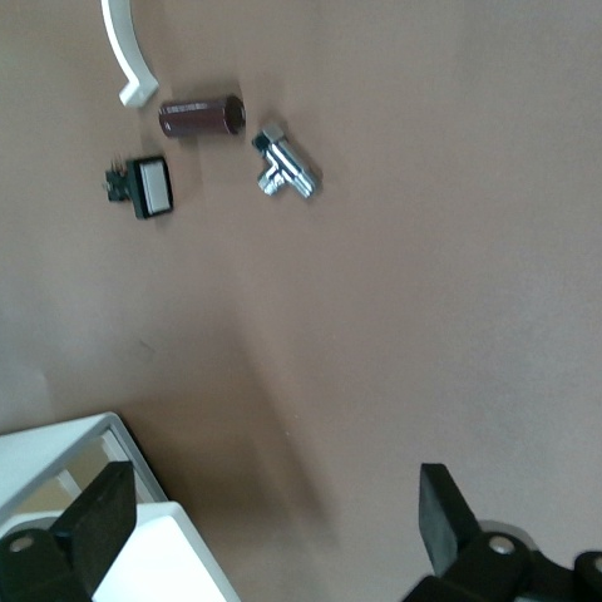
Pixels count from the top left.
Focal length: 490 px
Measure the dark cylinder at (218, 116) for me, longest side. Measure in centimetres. about 6.6 centimetres
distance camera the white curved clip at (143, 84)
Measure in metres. about 0.382 metres
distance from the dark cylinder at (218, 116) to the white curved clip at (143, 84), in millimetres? about 76 millimetres
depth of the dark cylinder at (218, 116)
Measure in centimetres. about 36.0 centimetres
